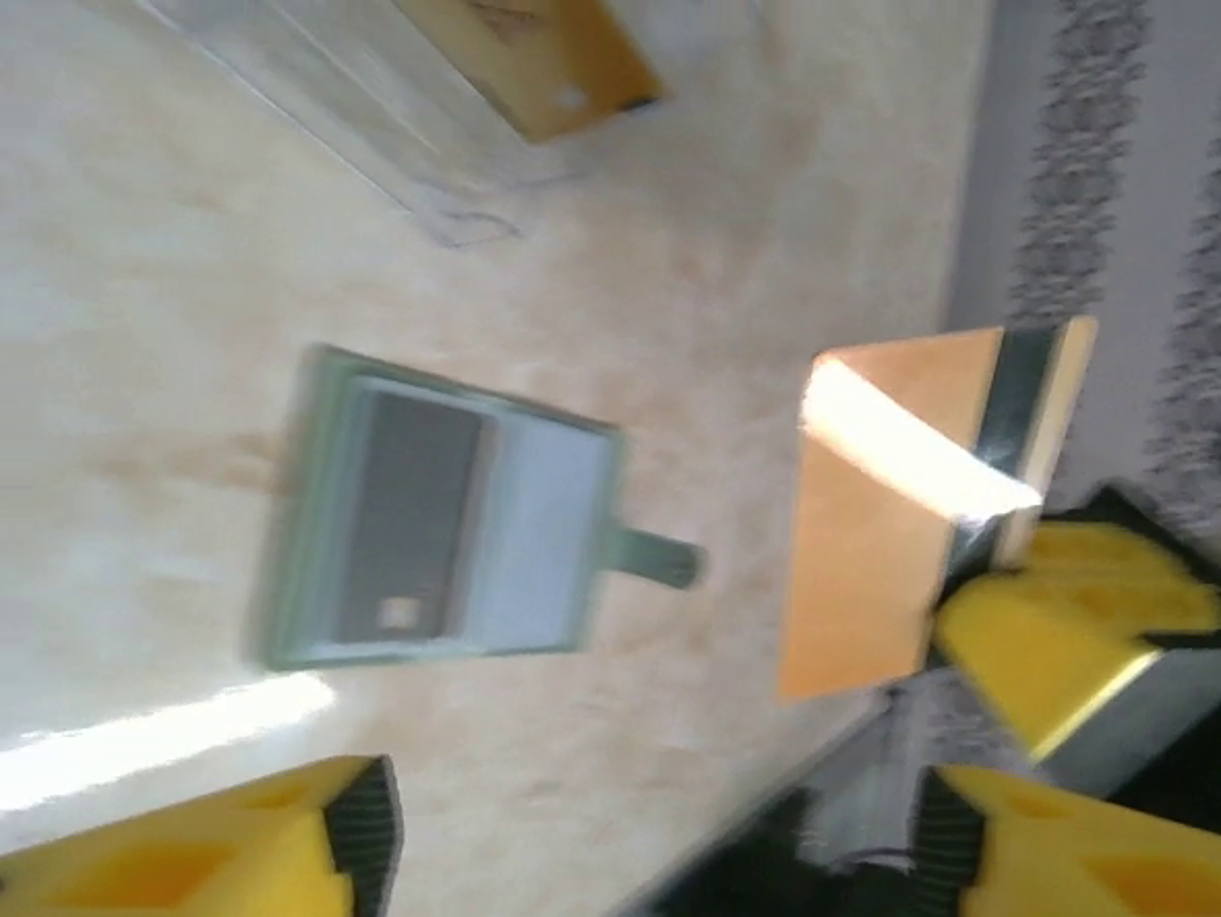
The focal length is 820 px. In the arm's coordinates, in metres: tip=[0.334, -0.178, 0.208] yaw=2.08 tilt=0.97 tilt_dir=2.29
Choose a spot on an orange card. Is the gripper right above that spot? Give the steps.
Orange card: at (892, 516)
Where the gripper would land: (24, 514)
Offset right in the picture ≈ 0.083 m
Offset up in the picture ≈ 0.013 m
Picture right, in the arm's axes = (cos(yaw), sin(yaw)) = (cos(2.08), sin(2.08)) = (-0.487, 0.873)
Picture up, in the arm's axes = (-sin(yaw), cos(yaw)) = (-0.873, -0.487)
Move = offset right × picture right + offset up × picture up = 0.083 × (-0.487, 0.873) + 0.013 × (-0.873, -0.487) = (-0.052, 0.066) m
Target = tip + move = (0.334, -0.178) + (-0.052, 0.066) = (0.282, -0.112) m
Length of the move = √((-0.052)² + 0.066²) = 0.084 m
Lined up (within 0.02 m)? 0.084 ≥ 0.02, so no
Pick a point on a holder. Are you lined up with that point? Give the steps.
Holder: at (541, 543)
Where the gripper would land: (24, 514)
Offset right in the picture ≈ 0.174 m
Offset up in the picture ≈ -0.054 m
Picture right, in the arm's axes = (cos(yaw), sin(yaw)) = (cos(2.08), sin(2.08)) = (-0.487, 0.873)
Picture up, in the arm's axes = (-sin(yaw), cos(yaw)) = (-0.873, -0.487)
Move = offset right × picture right + offset up × picture up = 0.174 × (-0.487, 0.873) + (-0.054) × (-0.873, -0.487) = (-0.038, 0.178) m
Target = tip + move = (0.334, -0.178) + (-0.038, 0.178) = (0.296, 0.000) m
Length of the move = √((-0.038)² + 0.178²) = 0.182 m
Lined up (within 0.02 m)? 0.182 ≥ 0.02, so no
